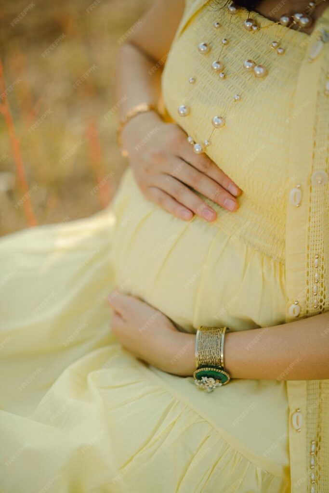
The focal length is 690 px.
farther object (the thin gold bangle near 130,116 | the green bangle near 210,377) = the thin gold bangle
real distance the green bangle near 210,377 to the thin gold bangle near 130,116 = 342 mm
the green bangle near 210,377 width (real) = 34 mm
